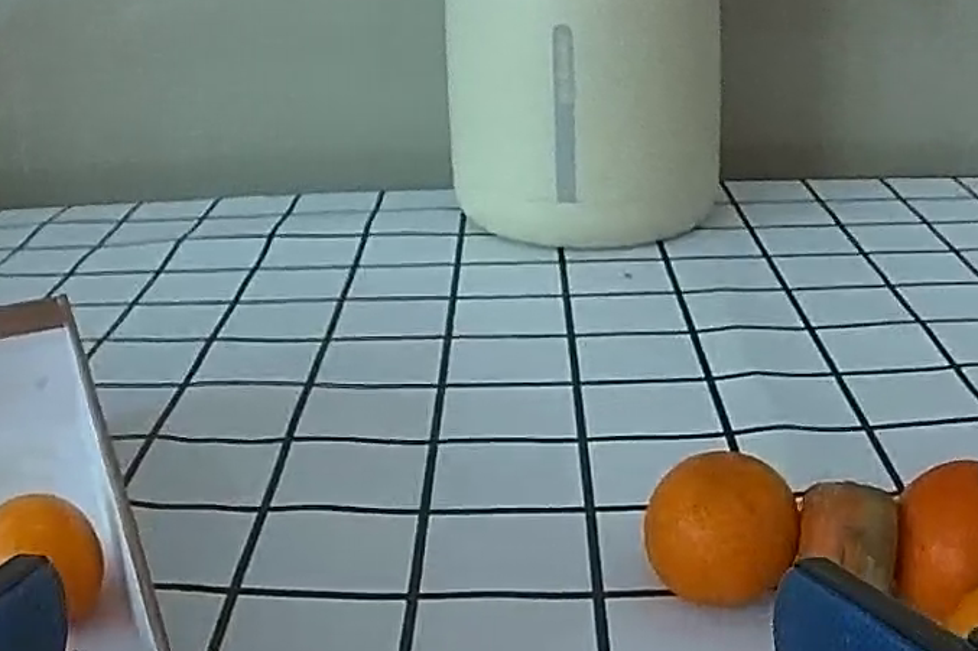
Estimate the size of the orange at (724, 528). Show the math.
Actual size ≈ 3.8 cm
Edges: (643, 528), (798, 528)
Size in pixels = 798 - 643 = 155 px
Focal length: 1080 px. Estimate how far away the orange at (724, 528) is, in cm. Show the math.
Depth = focal length * actual size / size in pixels = 1080 * 3.8 / 155 = 26.5 cm
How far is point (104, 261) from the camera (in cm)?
51.9
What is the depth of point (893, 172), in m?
0.60
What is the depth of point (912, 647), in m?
0.10
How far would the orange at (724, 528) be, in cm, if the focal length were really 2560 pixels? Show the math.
Depth = focal length * actual size / size in pixels = 2560 * 3.8 / 155 = 62.8 cm
